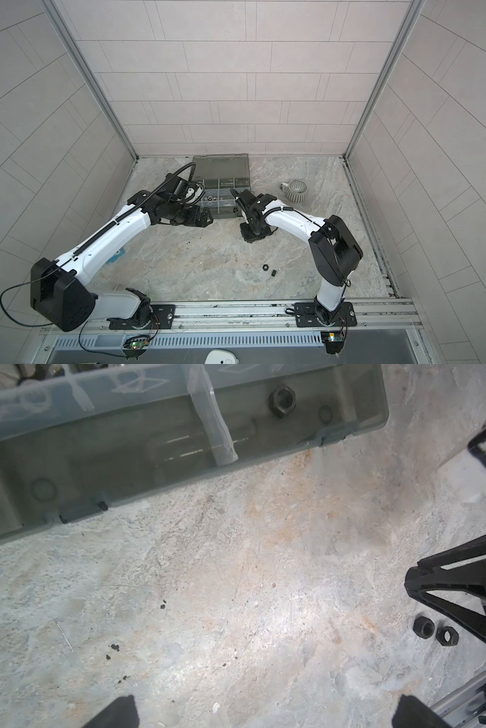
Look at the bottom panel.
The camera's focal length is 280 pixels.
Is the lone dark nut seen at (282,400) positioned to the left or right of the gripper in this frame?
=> The answer is right.
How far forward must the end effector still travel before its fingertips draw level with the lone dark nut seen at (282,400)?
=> Roughly 21.7 centimeters ahead of the tips.
